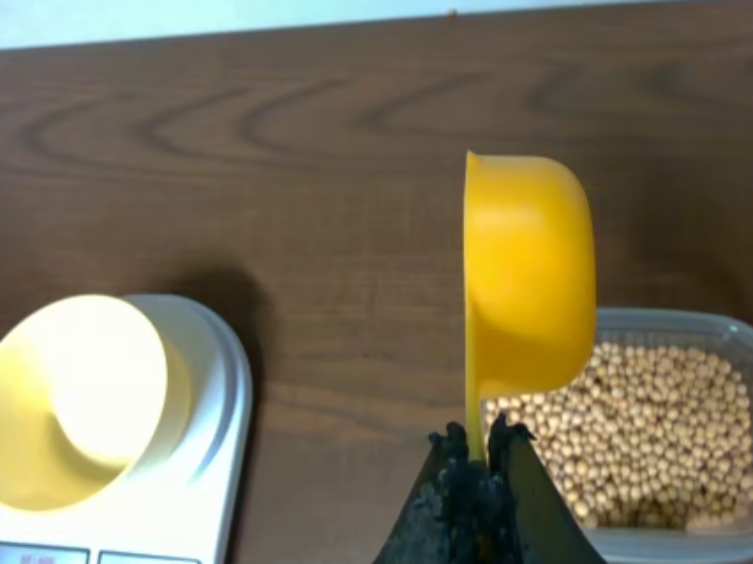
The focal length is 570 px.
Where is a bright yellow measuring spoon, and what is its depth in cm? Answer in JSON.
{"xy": [529, 237], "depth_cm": 10.5}
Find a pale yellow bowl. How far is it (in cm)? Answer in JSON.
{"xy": [78, 402], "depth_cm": 35.3}
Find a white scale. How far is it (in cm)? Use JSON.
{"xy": [134, 545], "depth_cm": 33.6}
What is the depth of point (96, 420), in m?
0.351
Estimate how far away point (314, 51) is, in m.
0.490
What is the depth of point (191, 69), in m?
0.500
